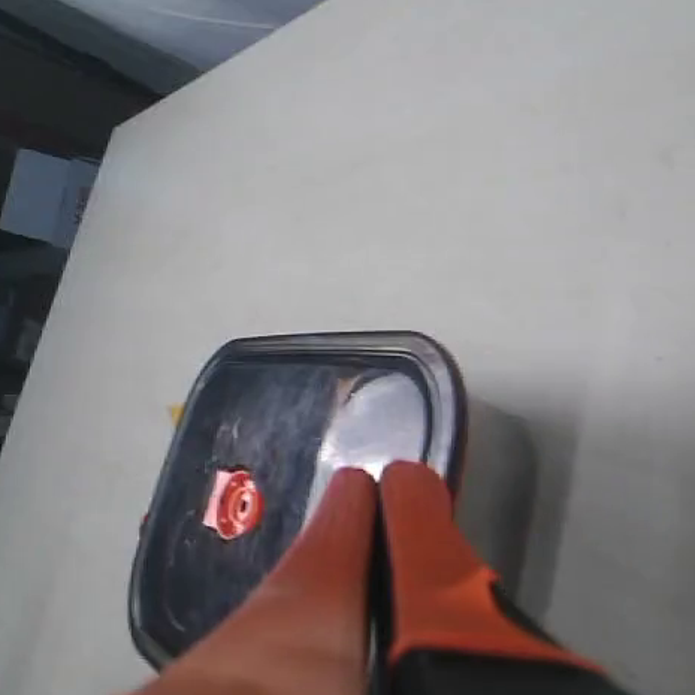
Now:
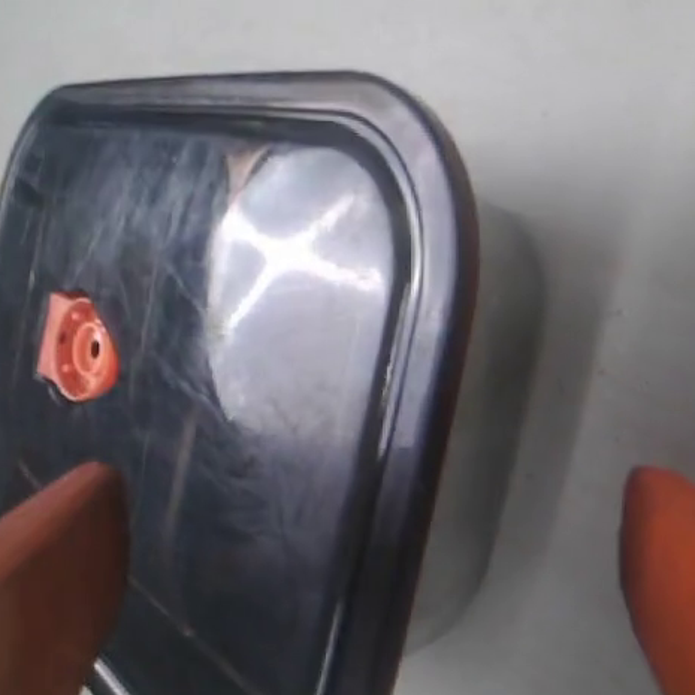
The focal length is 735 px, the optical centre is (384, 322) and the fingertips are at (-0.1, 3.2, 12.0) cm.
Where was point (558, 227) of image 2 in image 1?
[543, 424]
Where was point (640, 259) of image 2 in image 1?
[587, 440]
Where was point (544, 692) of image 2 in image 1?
out of view
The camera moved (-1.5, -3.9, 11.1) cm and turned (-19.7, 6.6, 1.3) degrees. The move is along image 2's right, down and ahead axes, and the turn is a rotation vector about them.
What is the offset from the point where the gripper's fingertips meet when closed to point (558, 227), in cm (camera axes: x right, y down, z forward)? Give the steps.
Match in image 1: (543, 424)
Lens distortion: small
With the camera's turn undone = (543, 424) rotated by (19.7, -6.6, -1.3) degrees = (456, 166)
Shift in x = 456 - 558 = -102 px
Pixels from centre = 456 - 384 = 72 px
Depth = (focal length * move right - pixels from centre * move ahead) / shift = (735 * (-1.5) - 72 * 11.1) / (-102) = (-1102.5 - 799.2) / (-102) = -1901.7 / (-102) = 18.6 cm
Right of the camera = (x - centre x) * depth / focal length = (558 - 384) * 18.6 / 735 = 4.4 cm
Down from the camera = (y - centre y) * depth / focal length = (227 - 322) * 18.6 / 735 = -2.4 cm
From the fingertips = (right, down, depth) - fingertips = (4.4, -2.4, 18.6) - (-0.1, 3.2, 12.0) = (4.5, -5.6, 6.6) cm
Between the fingers? no
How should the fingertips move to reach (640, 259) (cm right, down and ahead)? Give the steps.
Match in image 1: (587, 440)
Lens distortion: small
With the camera's turn undone = (587, 440) rotated by (19.7, -6.6, -1.3) degrees = (498, 181)
Shift in x = 498 - 640 = -142 px
Pixels from centre = 498 - 384 = 114 px
Depth = (focal length * move right - pixels from centre * move ahead) / shift = (735 * (-1.5) - 114 * 11.1) / (-142) = (-1102.5 - 1265.4) / (-142) = -2367.9 / (-142) = 16.7 cm
Right of the camera = (x - centre x) * depth / focal length = (640 - 384) * 16.7 / 735 = 5.8 cm
Down from the camera = (y - centre y) * depth / focal length = (259 - 322) * 16.7 / 735 = -1.4 cm
From the fingertips = (right, down, depth) - fingertips = (5.8, -1.4, 16.7) - (-0.1, 3.2, 12.0) = (5.9, -4.6, 4.7) cm
Between the fingers? no
